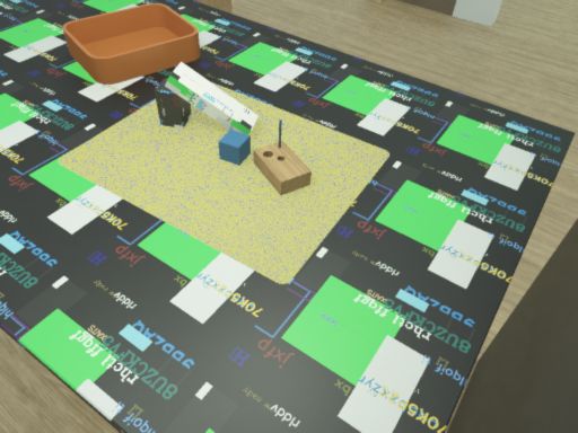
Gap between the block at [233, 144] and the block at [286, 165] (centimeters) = 1.8
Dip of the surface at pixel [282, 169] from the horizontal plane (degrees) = 0
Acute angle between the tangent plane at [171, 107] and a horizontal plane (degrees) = 90
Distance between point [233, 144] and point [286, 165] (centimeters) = 10.3
